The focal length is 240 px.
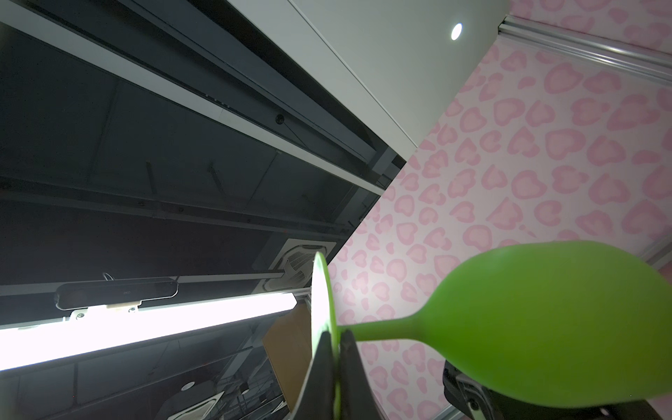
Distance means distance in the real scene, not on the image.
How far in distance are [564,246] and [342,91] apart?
6.445 feet

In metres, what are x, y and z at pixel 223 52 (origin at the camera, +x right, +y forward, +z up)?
(-0.788, 1.668, 1.058)

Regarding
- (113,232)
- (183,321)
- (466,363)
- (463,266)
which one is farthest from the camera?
(113,232)

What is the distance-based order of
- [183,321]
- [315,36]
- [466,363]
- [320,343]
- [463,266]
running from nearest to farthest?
[320,343]
[466,363]
[463,266]
[183,321]
[315,36]

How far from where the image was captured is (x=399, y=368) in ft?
2.359

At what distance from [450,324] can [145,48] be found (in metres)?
2.327

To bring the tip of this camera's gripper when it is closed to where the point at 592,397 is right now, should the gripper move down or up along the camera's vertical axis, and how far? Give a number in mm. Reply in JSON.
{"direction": "down", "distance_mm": 22}

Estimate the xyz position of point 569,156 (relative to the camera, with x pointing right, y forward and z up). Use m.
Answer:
(0.562, 0.560, 0.124)

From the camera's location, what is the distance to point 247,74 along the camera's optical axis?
1842mm

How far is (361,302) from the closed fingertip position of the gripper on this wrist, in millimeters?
790

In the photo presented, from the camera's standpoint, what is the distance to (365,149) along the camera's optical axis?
10.391ft

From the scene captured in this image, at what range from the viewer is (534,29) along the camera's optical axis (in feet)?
1.983

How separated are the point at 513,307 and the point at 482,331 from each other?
17 mm

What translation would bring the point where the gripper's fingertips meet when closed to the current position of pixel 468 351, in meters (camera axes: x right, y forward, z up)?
(0.066, 0.019, -0.013)

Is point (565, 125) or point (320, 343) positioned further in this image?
point (565, 125)

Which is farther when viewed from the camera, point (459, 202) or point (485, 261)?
point (459, 202)

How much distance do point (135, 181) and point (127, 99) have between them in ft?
2.333

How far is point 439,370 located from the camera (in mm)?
657

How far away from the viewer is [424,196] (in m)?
0.755

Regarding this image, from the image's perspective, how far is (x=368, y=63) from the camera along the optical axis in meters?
1.823

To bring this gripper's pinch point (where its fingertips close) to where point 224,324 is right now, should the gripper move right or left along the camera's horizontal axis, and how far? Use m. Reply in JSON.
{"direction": "left", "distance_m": 0.289}

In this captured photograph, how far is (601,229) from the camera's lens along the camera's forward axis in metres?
0.513

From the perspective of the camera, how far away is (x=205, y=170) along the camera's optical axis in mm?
2498

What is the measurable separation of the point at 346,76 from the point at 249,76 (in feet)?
2.520

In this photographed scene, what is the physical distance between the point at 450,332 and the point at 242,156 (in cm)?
281.8

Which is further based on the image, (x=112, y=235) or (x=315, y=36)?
(x=112, y=235)

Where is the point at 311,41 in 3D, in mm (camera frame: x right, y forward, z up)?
(-146, 1504, 1022)
